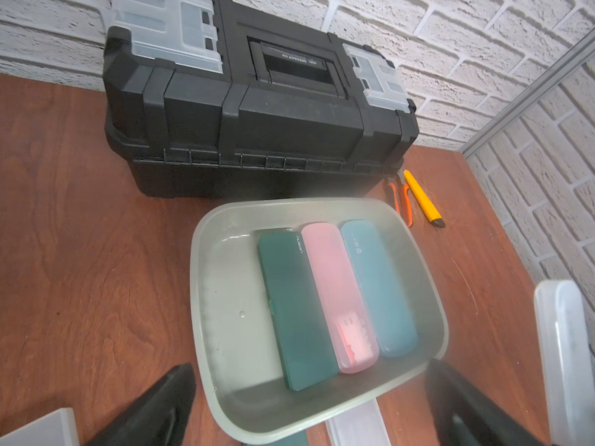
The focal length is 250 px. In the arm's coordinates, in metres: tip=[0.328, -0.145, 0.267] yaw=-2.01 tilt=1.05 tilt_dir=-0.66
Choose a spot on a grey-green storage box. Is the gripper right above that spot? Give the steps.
Grey-green storage box: pixel (207, 309)
Spot straight below the gripper: (234, 384)
Error right in the picture ≈ -0.046 m
Error up in the picture ≈ 0.078 m
Picture right, in the arm's axes = (cos(yaw), sin(yaw)) = (cos(-2.01), sin(-2.01)) = (-0.425, -0.905)
Picture up, in the arm's axes = (-sin(yaw), cos(yaw)) = (0.905, -0.425)
Move = error right × picture right + error up × picture up = -0.046 × (-0.425, -0.905) + 0.078 × (0.905, -0.425) = (0.090, 0.008) m
Goal = tip + move = (0.328, -0.145) + (0.090, 0.008) = (0.418, -0.137) m
Distance to move = √(0.090² + 0.008²) = 0.090 m
Lined up (within 0.02 m)? 0.090 ≥ 0.02, so no
